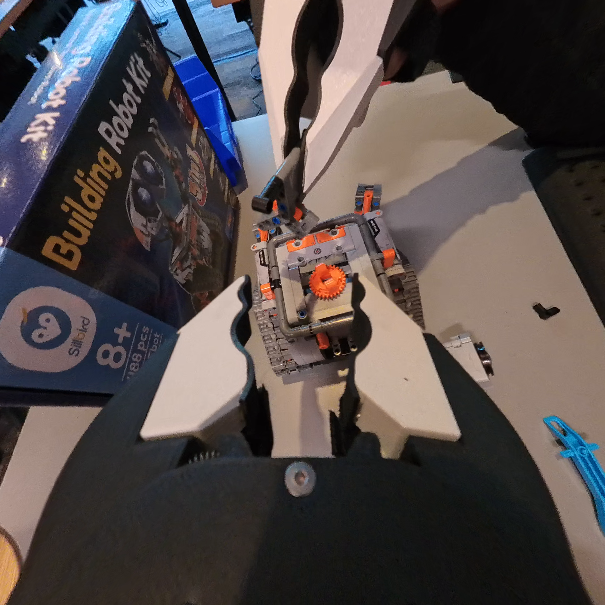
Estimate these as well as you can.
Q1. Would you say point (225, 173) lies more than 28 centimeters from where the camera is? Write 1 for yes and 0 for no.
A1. 1

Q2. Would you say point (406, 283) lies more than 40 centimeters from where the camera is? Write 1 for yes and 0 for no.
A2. 0

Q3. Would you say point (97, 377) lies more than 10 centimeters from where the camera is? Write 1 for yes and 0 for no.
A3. 1

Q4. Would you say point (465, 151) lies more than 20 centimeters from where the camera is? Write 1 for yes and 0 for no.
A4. 1

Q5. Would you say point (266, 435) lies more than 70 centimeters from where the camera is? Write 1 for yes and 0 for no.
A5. 0

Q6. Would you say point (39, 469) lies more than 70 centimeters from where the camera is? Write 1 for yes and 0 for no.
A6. 0

